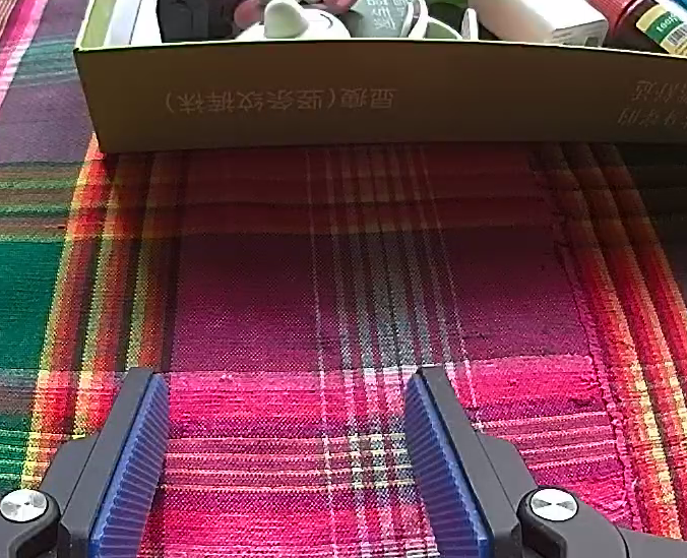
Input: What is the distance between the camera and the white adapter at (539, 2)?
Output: Roughly 18.4 cm from the viewpoint.
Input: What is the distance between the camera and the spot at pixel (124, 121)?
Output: Roughly 15.3 cm from the viewpoint.
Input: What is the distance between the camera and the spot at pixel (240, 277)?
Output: Roughly 14.5 cm from the viewpoint.
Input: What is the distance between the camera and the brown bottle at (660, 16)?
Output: Roughly 17.2 cm from the viewpoint.
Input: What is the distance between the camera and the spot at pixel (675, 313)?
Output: Roughly 14.7 cm from the viewpoint.
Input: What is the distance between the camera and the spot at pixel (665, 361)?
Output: Roughly 13.9 cm from the viewpoint.
